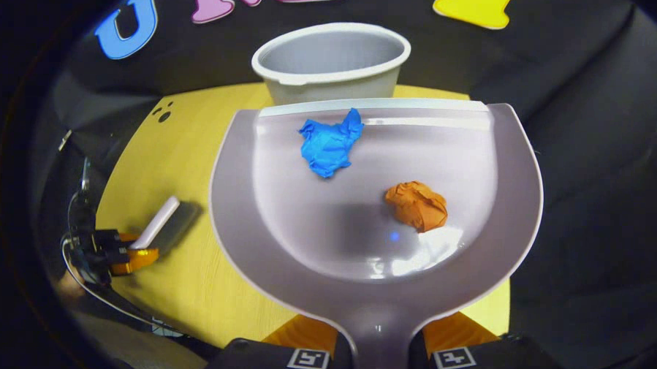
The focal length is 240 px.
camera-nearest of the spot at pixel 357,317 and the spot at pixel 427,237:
the spot at pixel 357,317
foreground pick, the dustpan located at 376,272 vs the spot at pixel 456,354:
the spot at pixel 456,354
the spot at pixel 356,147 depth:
17 cm
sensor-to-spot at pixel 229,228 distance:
13 cm
